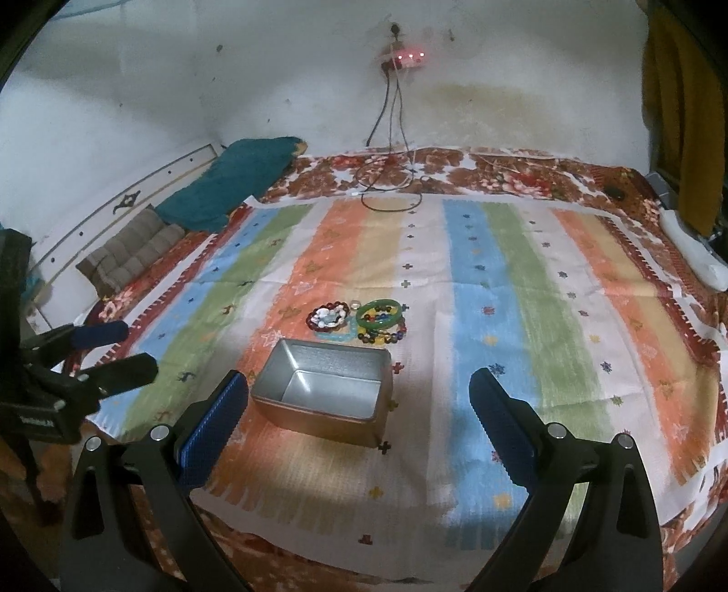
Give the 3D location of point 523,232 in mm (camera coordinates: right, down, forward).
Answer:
(389, -159, 591)

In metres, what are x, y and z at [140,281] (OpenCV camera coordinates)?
(-0.642, -0.048, 0.621)

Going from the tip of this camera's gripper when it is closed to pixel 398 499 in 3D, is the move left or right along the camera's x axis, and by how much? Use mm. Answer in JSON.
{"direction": "right", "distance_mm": 34}

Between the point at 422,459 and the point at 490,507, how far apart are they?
95 mm

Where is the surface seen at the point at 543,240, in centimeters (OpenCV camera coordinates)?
(43.1, -13.9, 56.0)

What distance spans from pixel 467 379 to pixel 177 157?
1359 millimetres

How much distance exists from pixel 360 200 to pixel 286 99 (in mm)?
685

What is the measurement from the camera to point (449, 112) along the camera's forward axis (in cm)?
87.6

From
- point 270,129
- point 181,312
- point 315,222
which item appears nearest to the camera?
point 181,312

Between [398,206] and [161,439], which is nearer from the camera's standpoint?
[161,439]

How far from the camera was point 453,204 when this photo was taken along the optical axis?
726 millimetres

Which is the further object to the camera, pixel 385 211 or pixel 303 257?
pixel 385 211

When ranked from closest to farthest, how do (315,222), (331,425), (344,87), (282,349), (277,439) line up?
1. (331,425)
2. (277,439)
3. (282,349)
4. (315,222)
5. (344,87)

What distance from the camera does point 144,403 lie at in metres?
0.331

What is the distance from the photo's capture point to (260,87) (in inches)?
36.77

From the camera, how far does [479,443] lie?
0.265 m

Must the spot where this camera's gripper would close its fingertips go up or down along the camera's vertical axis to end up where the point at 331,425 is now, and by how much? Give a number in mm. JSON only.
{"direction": "down", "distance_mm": 93}

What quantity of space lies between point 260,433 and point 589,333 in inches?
20.10

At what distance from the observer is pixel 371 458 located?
0.271m

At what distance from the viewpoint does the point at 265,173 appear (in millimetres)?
966

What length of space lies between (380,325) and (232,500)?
31.7cm

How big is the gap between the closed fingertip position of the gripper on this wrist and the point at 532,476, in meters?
0.088

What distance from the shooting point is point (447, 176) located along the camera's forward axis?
2.820 feet

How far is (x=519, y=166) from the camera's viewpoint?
2.724 feet

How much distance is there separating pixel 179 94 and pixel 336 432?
4.951ft

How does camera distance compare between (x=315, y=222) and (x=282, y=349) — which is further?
(x=315, y=222)

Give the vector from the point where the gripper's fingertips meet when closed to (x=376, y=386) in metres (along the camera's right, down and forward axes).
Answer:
(0.016, 0.076, 0.215)
